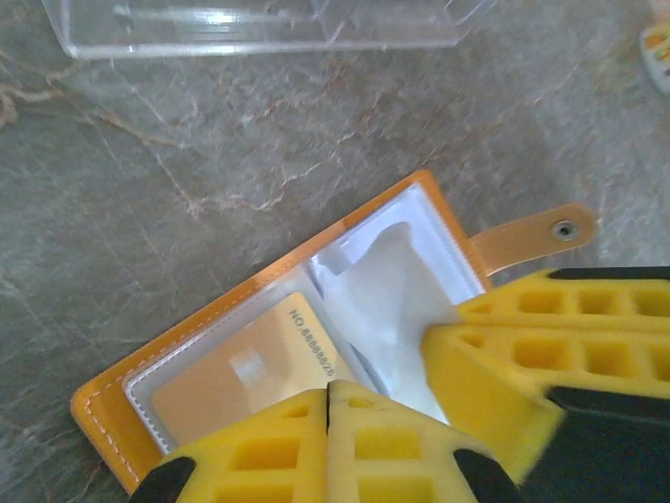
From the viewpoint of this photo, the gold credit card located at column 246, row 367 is 12.5 centimetres away.
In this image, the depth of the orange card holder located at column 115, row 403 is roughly 10.5 centimetres.
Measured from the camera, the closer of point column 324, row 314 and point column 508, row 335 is point column 508, row 335.
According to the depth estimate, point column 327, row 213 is 15.7 centimetres from the camera.
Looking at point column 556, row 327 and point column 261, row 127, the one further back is point column 261, row 127.
